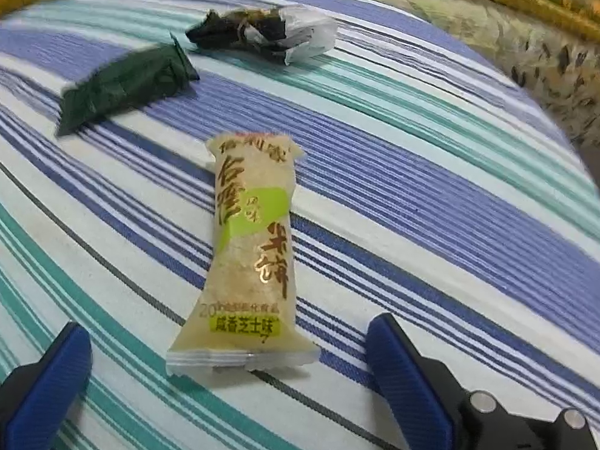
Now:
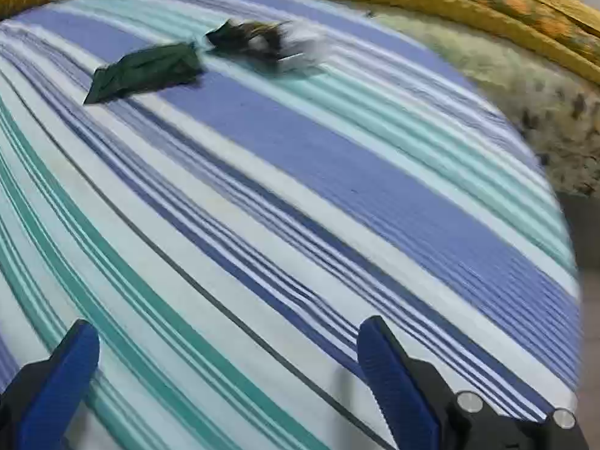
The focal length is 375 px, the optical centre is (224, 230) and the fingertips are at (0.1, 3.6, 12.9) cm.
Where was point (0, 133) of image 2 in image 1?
out of view
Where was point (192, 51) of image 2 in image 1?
[177, 54]
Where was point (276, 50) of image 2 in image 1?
[279, 40]
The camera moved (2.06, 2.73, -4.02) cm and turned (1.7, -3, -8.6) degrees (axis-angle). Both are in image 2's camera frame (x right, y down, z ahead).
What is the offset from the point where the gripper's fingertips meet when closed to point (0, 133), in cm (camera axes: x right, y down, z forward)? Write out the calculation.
Match in image 1: out of view, so can't triangulate
Depth by eye: about 22.3 cm
Right of the camera: about -15.7 cm
Down from the camera: about -6.8 cm
Offset = (right, down, depth) - fingertips = (-15.7, -6.8, 22.3) - (0.1, 3.6, 12.9) = (-15.8, -10.4, 9.4) cm
Between the fingers? no
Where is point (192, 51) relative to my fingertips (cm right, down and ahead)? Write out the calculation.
Match in image 1: (177, 54)
Lens distortion: large, but it mostly cancels out here
Corrected for the turn = (177, 54) rotated by (-1.7, 3, 8.6) degrees = (223, 64)
Disparity in x = 223 - 192 = 31 px
Pixels from centre = 223 - 224 = -1 px
Depth = (focal length * move right - pixels from centre * move ahead) / disparity = (375 * 2.06 - (-1) * (-4.02)) / 31 = (772.5 - 4.02) / 31 = 768.48 / 31 = 24.8 cm
Right of the camera: about -2.3 cm
Down from the camera: about -12.9 cm
Offset = (right, down, depth) - fingertips = (-2.3, -12.9, 24.8) - (0.1, 3.6, 12.9) = (-2.4, -16.5, 11.9) cm
Between the fingers? no
